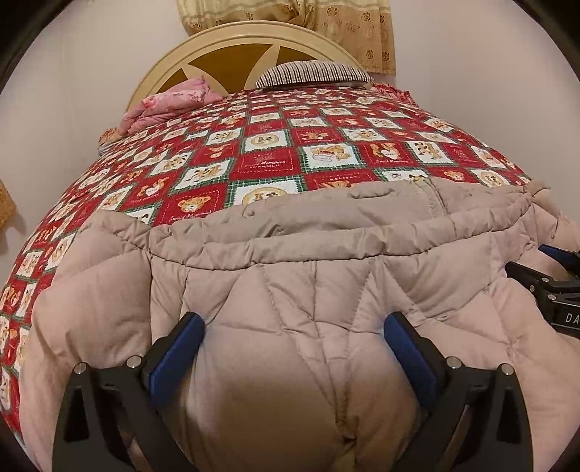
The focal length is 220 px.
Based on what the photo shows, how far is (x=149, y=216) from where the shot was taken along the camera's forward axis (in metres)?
0.237

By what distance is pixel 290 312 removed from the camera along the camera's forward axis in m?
0.097

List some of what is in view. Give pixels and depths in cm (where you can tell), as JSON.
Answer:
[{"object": "yellow patterned curtain", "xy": [347, 25]}, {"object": "red patchwork bedspread", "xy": [268, 153], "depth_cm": 31.8}, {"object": "bed", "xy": [43, 232]}, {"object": "striped pillow", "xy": [315, 74], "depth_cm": 89.8}, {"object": "big quilted beige puffer coat", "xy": [290, 261], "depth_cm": 11.0}]

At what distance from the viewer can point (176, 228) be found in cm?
12.4

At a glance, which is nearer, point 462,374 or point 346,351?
point 462,374

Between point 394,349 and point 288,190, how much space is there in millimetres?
199

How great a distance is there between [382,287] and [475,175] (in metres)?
0.330

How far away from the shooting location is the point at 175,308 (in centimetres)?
10.5

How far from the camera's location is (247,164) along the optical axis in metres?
0.297

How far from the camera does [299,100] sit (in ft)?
2.268

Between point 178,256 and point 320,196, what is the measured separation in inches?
3.51

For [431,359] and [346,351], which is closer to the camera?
[431,359]

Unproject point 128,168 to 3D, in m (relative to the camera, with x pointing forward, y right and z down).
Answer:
(0.431, -0.421, -0.210)

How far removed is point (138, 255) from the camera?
4.38 inches

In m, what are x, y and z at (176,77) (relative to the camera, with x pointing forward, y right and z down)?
(1.010, -0.779, -1.160)

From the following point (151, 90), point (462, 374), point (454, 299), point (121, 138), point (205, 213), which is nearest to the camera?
point (462, 374)

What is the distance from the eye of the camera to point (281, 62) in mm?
1075

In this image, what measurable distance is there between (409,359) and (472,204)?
115mm
